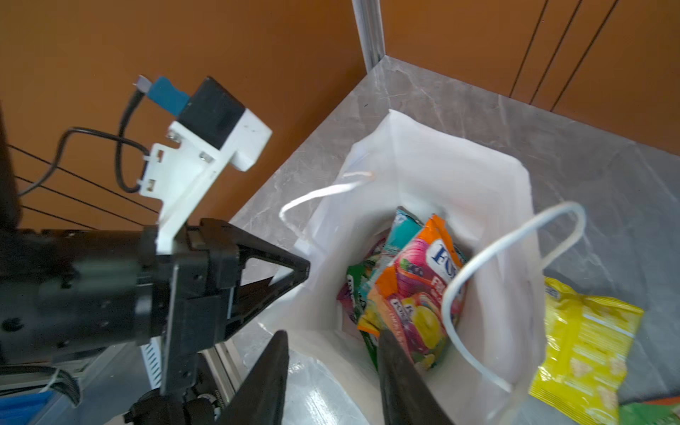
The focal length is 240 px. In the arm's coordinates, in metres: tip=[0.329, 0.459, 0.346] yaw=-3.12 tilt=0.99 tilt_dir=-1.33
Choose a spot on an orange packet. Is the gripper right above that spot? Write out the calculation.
Orange packet: pixel (419, 291)
Spot straight below the gripper: (400, 345)
Offset right in the picture ≈ 0.037 m
Offset up in the picture ≈ 0.054 m
Picture right, in the arm's axes = (cos(yaw), sin(yaw)) = (cos(-3.12), sin(-3.12)) = (-1.000, -0.022)
Picture up, in the arm's axes = (-sin(yaw), cos(yaw)) = (0.022, -1.000)
Move = offset right · picture right + offset up · picture up = 0.037 · (-1.000, -0.022) + 0.054 · (0.022, -1.000) = (-0.036, -0.055) m
New position = tip + move = (0.329, 0.459) + (-0.036, -0.055) = (0.293, 0.404) m
Length of the move = √((-0.036)² + (-0.055)²) = 0.066 m
Lined up (within 0.02 m)? 0.066 ≥ 0.02, so no
